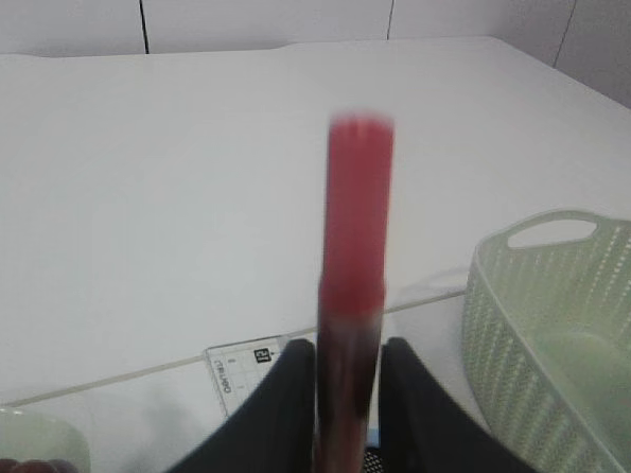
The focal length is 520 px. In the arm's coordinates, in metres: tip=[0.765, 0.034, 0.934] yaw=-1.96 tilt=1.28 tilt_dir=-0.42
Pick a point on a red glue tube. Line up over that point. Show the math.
Red glue tube: pixel (354, 265)
Where the gripper would land: (348, 374)
Offset right in the picture ≈ -0.003 m
Offset up in the picture ≈ -0.001 m
Picture right, in the arm's axes = (cos(yaw), sin(yaw)) = (cos(-1.96), sin(-1.96)) = (-0.379, -0.925)
Picture up, in the arm's axes = (-sin(yaw), cos(yaw)) = (0.925, -0.379)
Move = offset right × picture right + offset up × picture up = -0.003 × (-0.379, -0.925) + (-0.001) × (0.925, -0.379) = (0.000, 0.003) m
New position = tip + move = (0.765, 0.034) + (0.000, 0.003) = (0.765, 0.037) m
Distance to move = √(0.000² + 0.003²) = 0.003 m
Lined up before moving (within 0.02 m)? 0.003 < 0.02, so yes
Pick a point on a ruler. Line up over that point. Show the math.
Ruler: pixel (247, 366)
Where the gripper would land: (348, 374)
Offset right in the picture ≈ -0.045 m
Offset up in the picture ≈ 0.143 m
Picture right, in the arm's axes = (cos(yaw), sin(yaw)) = (cos(-1.96), sin(-1.96)) = (-0.379, -0.925)
Picture up, in the arm's axes = (-sin(yaw), cos(yaw)) = (0.925, -0.379)
Move = offset right × picture right + offset up × picture up = -0.045 × (-0.379, -0.925) + 0.143 × (0.925, -0.379) = (0.149, -0.013) m
New position = tip + move = (0.765, 0.034) + (0.149, -0.013) = (0.914, 0.021) m
Distance to move = √(0.149² + (-0.013)²) = 0.150 m
Lined up before moving (within 0.02 m)? 0.150 ≥ 0.02, so no
